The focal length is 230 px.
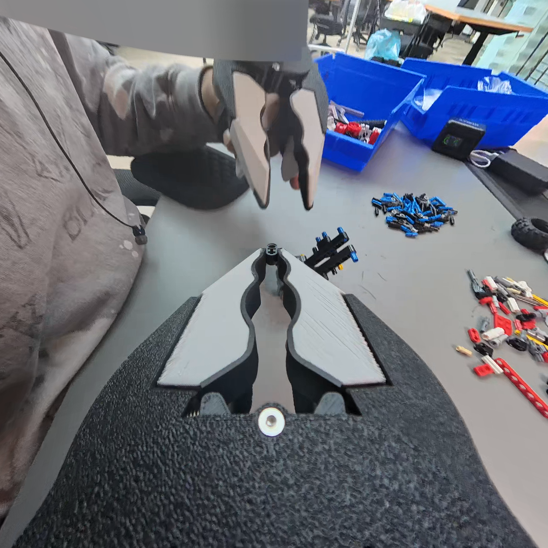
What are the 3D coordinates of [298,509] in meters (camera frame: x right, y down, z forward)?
(0.004, 0.041, 0.040)

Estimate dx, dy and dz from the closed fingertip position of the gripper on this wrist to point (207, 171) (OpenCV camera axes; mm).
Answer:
(-101, -141, 196)

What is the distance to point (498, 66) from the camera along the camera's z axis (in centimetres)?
413.2

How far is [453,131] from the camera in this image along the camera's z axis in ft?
1.560

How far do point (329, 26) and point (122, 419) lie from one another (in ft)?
15.075

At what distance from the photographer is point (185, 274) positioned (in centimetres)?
25.9

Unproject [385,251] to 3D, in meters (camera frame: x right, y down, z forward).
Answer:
(0.153, -0.031, 0.314)

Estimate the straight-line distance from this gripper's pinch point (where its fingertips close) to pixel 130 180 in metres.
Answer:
0.366

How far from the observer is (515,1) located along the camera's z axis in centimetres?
376.4

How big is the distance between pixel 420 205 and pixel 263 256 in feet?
1.197

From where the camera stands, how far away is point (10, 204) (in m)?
0.149

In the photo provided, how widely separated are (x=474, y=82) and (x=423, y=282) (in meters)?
0.714

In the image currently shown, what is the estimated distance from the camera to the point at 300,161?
0.191 metres

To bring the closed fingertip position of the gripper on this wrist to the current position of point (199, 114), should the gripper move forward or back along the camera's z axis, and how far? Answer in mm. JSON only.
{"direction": "forward", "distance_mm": 135}

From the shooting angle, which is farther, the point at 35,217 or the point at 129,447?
the point at 35,217

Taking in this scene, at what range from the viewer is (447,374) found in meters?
0.222

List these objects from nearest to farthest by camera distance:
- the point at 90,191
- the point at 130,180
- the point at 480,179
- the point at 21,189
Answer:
the point at 21,189, the point at 90,191, the point at 130,180, the point at 480,179

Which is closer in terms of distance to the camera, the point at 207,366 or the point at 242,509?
the point at 242,509

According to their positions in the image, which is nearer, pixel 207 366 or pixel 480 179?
pixel 207 366

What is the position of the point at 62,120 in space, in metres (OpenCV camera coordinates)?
(-0.186, -0.135, 0.203)

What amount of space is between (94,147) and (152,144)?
120mm

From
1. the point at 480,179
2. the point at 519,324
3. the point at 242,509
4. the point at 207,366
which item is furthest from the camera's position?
the point at 480,179

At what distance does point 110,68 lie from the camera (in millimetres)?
296

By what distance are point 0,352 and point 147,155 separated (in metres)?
0.329

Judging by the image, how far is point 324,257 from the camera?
223 mm

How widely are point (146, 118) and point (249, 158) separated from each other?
0.246 meters

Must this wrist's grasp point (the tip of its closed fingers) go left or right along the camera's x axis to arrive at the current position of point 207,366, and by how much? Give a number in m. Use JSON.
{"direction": "left", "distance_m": 0.019}
